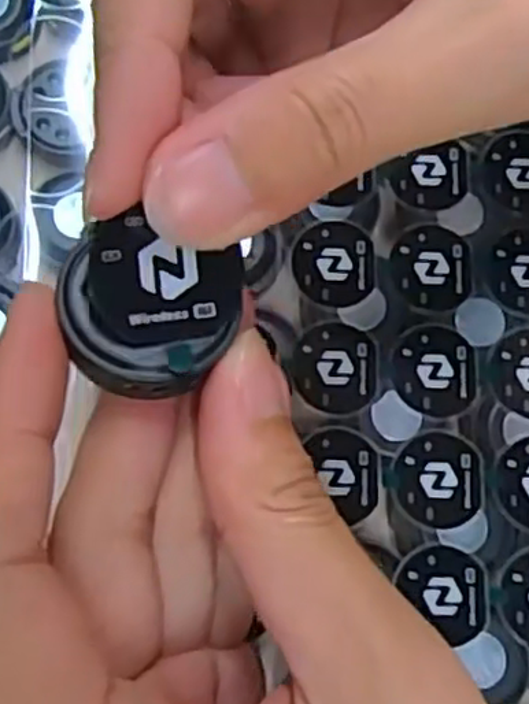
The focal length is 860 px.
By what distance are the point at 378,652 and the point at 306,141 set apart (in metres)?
0.074

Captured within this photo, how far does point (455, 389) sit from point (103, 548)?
13.1 centimetres

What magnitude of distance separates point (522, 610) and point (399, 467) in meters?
0.047

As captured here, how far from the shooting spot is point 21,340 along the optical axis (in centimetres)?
13.1

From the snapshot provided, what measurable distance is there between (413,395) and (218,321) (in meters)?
0.111

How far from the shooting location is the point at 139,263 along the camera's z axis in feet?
0.428

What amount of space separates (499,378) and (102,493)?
137 millimetres

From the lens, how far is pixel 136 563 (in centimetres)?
13.4

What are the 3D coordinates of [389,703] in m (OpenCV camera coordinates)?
(0.017, 0.048, 0.122)

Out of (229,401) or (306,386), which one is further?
(306,386)

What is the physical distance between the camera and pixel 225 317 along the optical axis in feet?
0.449

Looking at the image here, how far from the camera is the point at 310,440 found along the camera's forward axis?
0.756ft

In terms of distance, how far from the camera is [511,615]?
230 millimetres

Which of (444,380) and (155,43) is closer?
(155,43)

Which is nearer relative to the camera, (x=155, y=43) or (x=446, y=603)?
(x=155, y=43)

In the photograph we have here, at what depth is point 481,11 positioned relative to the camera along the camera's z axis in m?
0.122

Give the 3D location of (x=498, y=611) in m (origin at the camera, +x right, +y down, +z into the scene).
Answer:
(0.060, 0.066, 0.229)

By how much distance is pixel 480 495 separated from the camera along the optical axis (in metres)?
0.234

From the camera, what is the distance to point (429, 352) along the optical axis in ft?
0.780

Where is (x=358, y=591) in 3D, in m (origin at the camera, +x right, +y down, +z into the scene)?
(0.014, 0.035, 0.131)

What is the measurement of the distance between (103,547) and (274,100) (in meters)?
0.072
